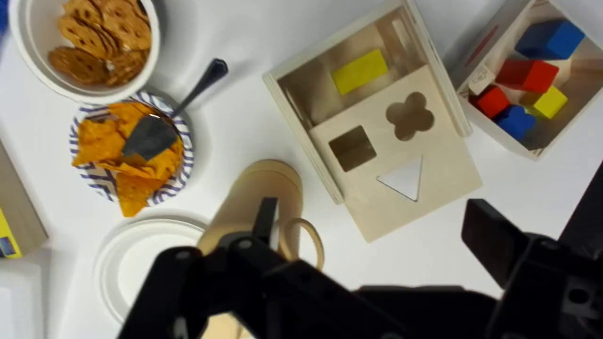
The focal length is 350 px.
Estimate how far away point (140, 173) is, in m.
0.451
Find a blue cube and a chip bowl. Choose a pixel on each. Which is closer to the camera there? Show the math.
Blue cube: at (550, 39), depth ≈ 36.9 cm
Chip bowl: at (187, 155), depth ≈ 42.8 cm
Depths: 36.9 < 42.8
Closer to the camera: blue cube
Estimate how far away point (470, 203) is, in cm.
15.4
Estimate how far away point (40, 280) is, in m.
0.499
